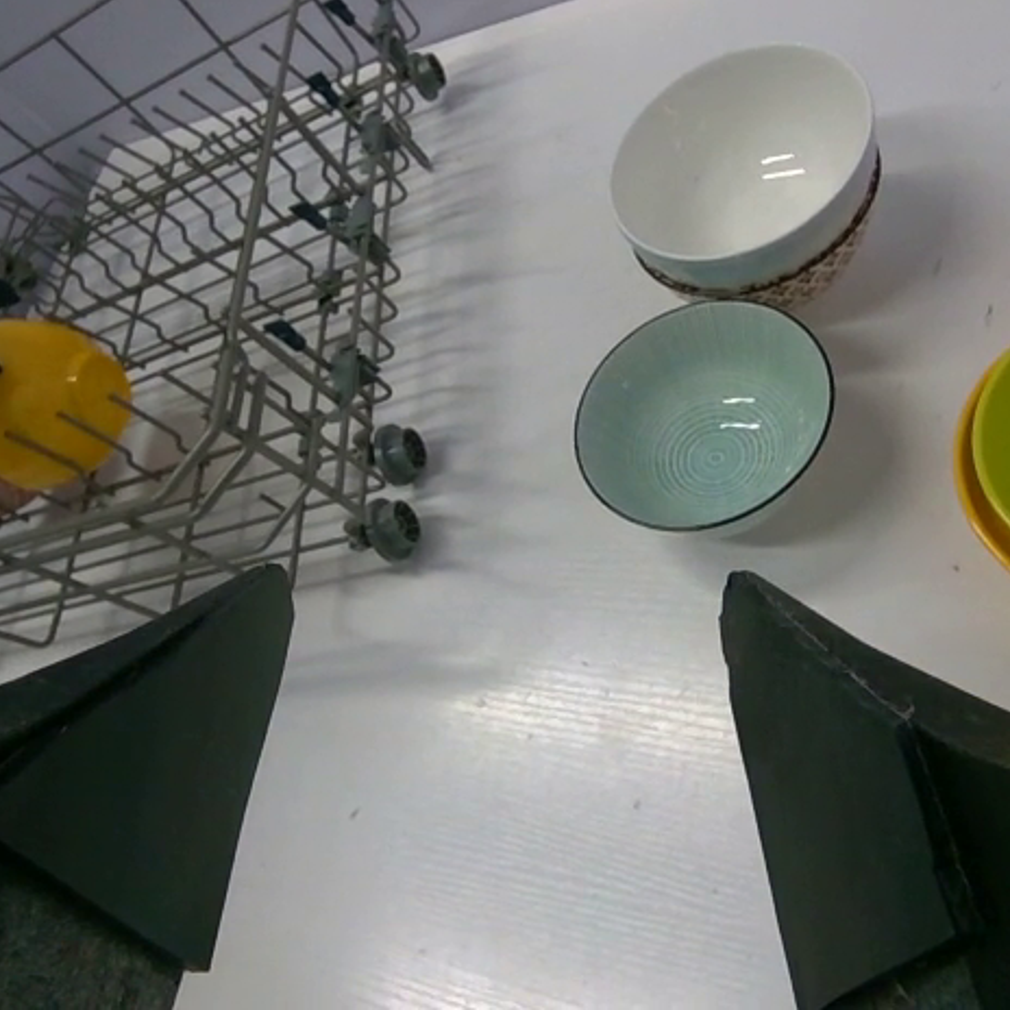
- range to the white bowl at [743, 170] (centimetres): 40.5
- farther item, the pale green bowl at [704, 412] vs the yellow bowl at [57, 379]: yellow bowl
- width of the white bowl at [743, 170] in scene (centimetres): 11.2
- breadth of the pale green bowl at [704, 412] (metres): 0.108
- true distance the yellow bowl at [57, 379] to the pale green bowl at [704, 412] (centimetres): 39.1
